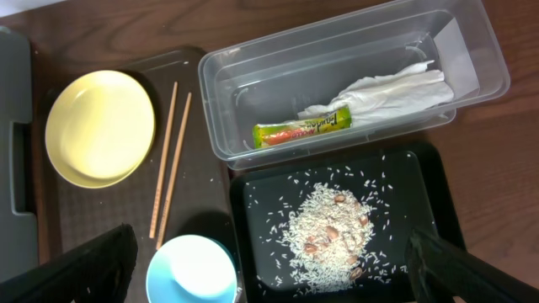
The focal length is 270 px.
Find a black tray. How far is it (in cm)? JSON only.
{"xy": [418, 199], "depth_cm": 36.1}
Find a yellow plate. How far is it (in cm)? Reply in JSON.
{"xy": [99, 129], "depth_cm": 44.0}
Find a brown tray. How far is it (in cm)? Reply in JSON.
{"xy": [94, 209], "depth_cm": 42.2}
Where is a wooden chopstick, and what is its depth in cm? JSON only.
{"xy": [188, 103], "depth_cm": 42.2}
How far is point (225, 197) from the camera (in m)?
0.397
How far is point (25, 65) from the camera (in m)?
0.469
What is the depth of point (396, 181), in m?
0.368
